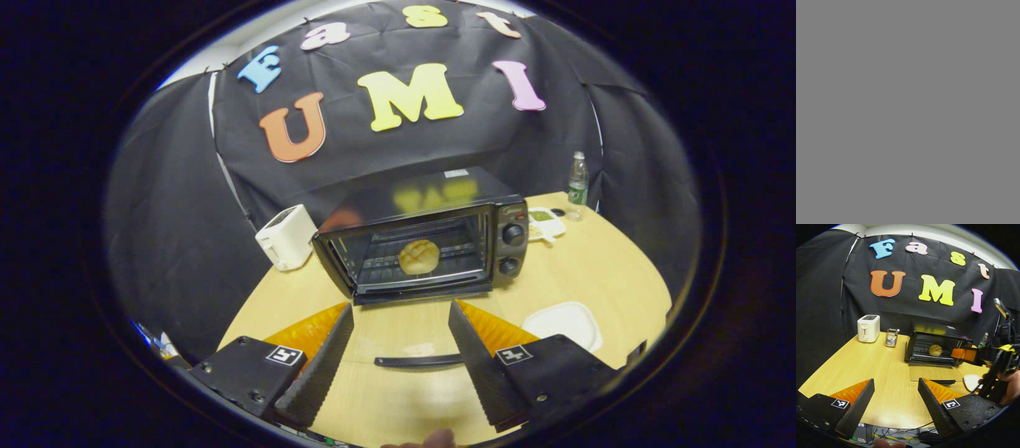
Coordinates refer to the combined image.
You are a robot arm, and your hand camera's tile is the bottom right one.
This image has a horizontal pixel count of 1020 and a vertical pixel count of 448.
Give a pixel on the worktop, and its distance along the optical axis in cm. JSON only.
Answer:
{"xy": [874, 370], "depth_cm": 41.1}

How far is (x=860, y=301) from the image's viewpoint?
763 mm

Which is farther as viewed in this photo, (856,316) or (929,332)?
(856,316)

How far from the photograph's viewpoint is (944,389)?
0.339 feet

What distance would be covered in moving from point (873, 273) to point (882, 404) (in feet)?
3.367

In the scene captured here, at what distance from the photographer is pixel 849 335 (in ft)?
2.904

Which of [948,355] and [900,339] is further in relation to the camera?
[900,339]

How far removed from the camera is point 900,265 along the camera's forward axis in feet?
2.294

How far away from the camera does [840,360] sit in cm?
40.0

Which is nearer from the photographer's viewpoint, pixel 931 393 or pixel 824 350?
pixel 931 393

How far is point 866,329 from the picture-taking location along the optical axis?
57.2cm

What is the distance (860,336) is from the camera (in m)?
0.590

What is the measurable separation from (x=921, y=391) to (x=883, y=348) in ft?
1.628

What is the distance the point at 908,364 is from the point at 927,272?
35.71 inches

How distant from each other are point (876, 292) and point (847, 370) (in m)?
0.746

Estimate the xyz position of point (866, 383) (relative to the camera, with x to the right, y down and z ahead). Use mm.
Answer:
(-57, 78, 119)

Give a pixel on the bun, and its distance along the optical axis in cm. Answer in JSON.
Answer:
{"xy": [935, 350], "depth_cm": 51.1}

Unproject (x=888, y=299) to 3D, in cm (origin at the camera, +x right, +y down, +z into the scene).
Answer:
(-16.9, -37.3, 81.5)

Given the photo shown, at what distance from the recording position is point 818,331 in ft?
1.752
